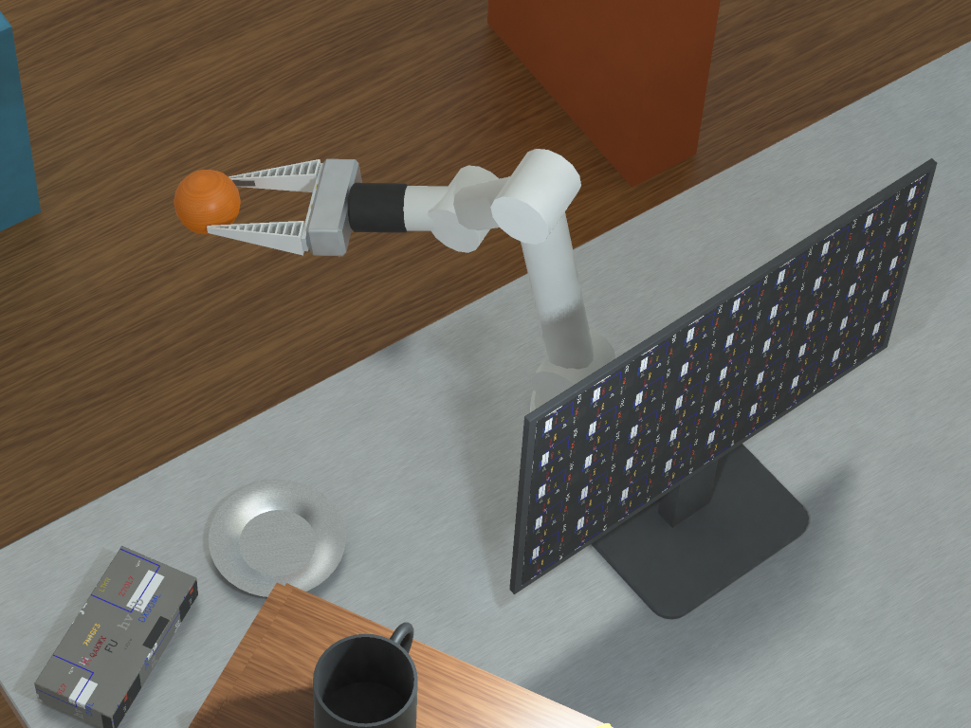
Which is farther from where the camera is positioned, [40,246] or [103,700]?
[40,246]

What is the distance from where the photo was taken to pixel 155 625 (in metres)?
2.938

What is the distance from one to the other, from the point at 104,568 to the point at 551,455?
1.958ft

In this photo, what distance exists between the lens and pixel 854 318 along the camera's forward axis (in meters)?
2.955

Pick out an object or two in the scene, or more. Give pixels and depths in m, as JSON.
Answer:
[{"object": "monitor", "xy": [694, 406], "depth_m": 2.838}, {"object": "box", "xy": [117, 639], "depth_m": 2.927}]

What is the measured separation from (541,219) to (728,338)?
0.229 metres

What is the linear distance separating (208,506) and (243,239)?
1.031ft

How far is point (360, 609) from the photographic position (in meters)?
3.002

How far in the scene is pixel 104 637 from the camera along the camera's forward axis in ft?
9.604

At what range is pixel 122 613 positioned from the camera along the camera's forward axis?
9.660ft

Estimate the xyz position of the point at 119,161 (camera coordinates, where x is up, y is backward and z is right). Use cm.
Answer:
(32.0, -435.3, -57.7)

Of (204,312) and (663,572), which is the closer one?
(663,572)

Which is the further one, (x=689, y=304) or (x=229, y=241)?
(x=229, y=241)

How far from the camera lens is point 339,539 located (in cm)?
303.5

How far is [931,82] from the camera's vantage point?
11.357ft

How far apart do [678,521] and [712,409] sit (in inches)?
9.02

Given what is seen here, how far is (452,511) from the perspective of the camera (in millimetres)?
3077

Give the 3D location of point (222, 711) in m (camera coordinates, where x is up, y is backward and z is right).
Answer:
(-0.300, -2.377, -0.227)
